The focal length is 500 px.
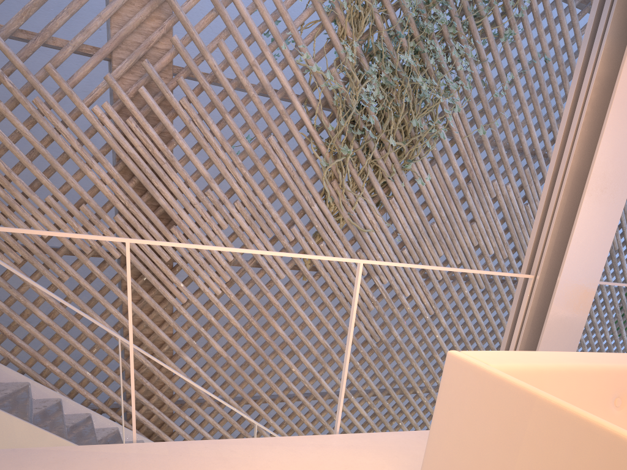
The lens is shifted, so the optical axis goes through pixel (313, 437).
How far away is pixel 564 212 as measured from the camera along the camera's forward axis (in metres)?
1.41

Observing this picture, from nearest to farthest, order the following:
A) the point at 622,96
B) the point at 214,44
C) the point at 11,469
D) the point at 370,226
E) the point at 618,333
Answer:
the point at 11,469, the point at 622,96, the point at 214,44, the point at 370,226, the point at 618,333

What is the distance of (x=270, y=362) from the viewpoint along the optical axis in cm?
286

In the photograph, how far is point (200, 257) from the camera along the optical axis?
246cm

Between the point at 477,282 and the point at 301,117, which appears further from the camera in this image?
the point at 477,282

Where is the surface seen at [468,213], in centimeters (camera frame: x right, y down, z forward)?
(95, -138, 310)

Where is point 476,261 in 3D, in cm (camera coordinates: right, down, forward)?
(104, -112, 321)

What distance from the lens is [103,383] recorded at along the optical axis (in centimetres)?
252

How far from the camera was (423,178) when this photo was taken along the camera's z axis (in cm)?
282

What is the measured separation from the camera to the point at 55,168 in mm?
2071

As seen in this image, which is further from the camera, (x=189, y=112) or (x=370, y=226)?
(x=370, y=226)

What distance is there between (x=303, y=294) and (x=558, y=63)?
2.01 m

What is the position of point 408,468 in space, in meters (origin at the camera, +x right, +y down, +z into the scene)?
(0.25, 0.08, 1.32)

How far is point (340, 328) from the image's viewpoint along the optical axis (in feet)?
14.8

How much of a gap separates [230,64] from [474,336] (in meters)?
2.16

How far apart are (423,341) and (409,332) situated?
204 millimetres

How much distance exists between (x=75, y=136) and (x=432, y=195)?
2352 millimetres

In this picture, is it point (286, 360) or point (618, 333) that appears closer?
point (286, 360)

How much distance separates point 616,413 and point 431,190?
7.24 ft

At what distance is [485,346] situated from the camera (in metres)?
5.14

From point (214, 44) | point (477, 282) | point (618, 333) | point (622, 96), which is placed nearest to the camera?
point (622, 96)

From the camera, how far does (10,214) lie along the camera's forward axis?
2.06m

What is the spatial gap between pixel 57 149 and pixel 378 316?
2370 millimetres
